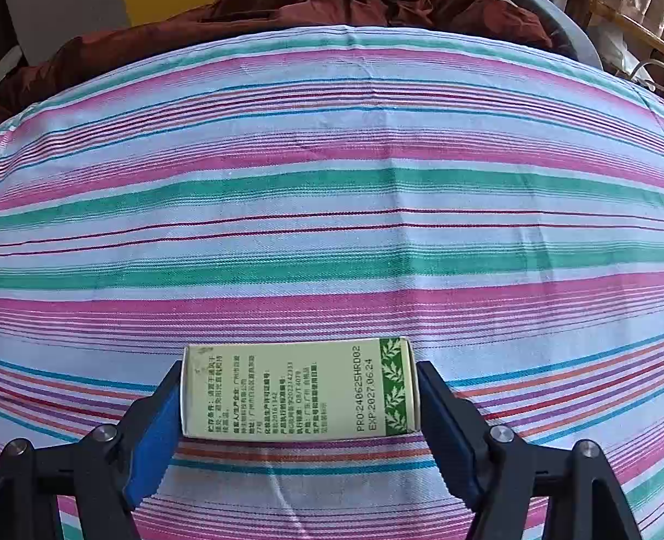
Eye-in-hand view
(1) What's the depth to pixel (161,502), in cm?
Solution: Estimated at 9.9 cm.
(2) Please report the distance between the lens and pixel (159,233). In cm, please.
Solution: Estimated at 14.7 cm.
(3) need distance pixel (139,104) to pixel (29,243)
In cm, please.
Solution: approx 12.4 cm
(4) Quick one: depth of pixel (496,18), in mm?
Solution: Close to 302 mm.
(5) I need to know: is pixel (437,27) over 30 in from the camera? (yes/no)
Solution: no
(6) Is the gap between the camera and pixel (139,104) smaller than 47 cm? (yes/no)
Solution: yes
